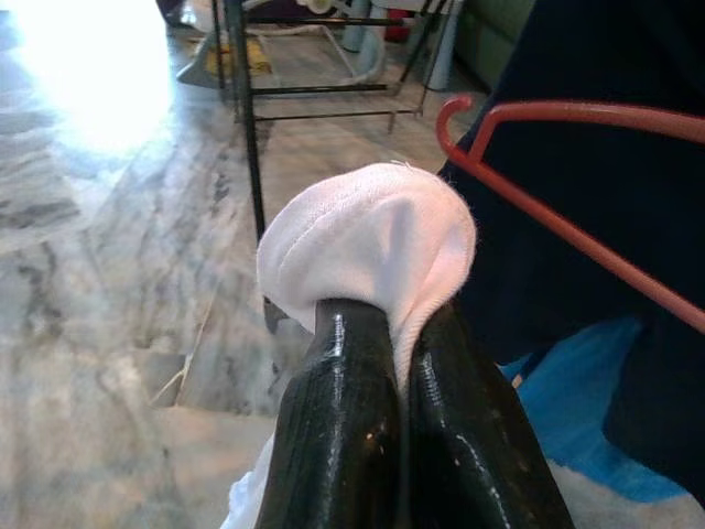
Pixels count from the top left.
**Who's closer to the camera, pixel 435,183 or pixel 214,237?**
pixel 435,183

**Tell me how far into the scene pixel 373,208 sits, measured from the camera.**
73 millimetres

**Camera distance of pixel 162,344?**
791 millimetres

